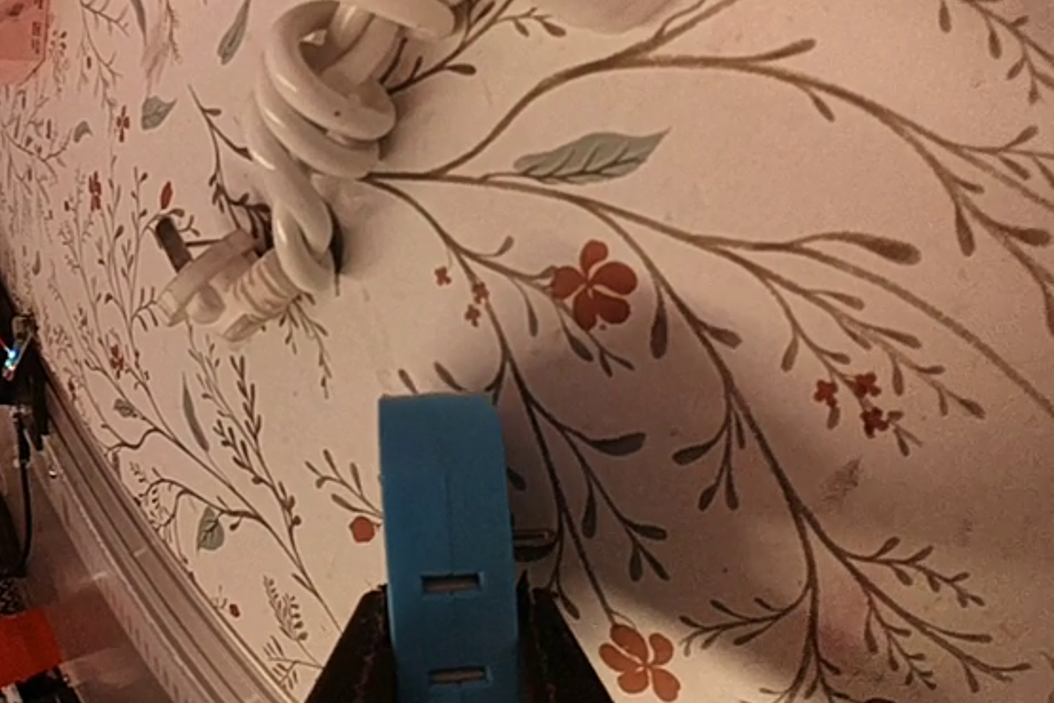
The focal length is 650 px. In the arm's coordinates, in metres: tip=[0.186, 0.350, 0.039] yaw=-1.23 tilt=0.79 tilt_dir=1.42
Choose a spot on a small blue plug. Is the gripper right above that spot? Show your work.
Small blue plug: at (443, 555)
Spot straight below the gripper: (564, 544)
Offset right in the image: about 0.008 m, ignoring height (the point only appears left of the landing spot because of the viewpoint)
Offset up in the image: about 0.019 m
Image right, in the arm's axes = (cos(yaw), sin(yaw)) = (cos(-1.23), sin(-1.23)) = (0.334, -0.942)
Image up, in the arm's axes = (-sin(yaw), cos(yaw)) = (0.942, 0.334)
Move = offset right * image right + offset up * image up = 0.008 * (0.334, -0.942) + 0.019 * (0.942, 0.334) = (0.021, -0.001) m
New position = tip + move = (0.186, 0.350) + (0.021, -0.001) = (0.207, 0.349) m
Length of the move = sqrt(0.021^2 + (-0.001)^2) = 0.021 m
Lined up (within 0.02 m)? 0.021 >= 0.02, so no
